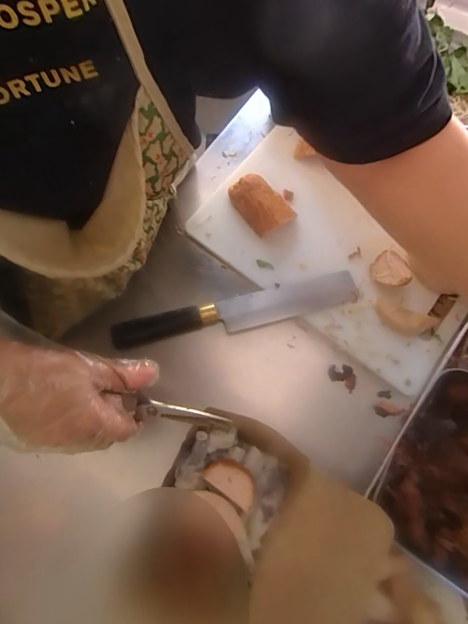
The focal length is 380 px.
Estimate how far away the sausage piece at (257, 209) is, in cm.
50.8
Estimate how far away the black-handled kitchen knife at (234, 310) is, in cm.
47.2
